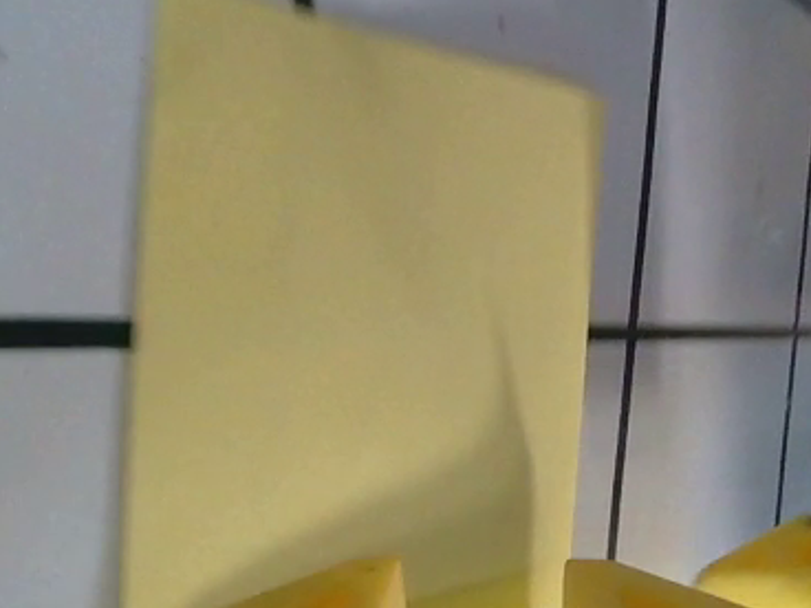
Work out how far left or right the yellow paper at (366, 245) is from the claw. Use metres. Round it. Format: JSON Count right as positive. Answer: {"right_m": -0.02}
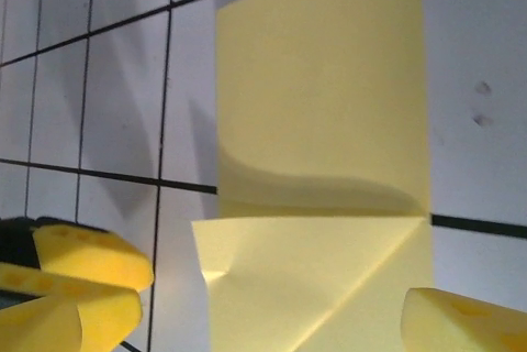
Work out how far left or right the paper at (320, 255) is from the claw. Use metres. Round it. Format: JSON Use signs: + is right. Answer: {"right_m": 0.03}
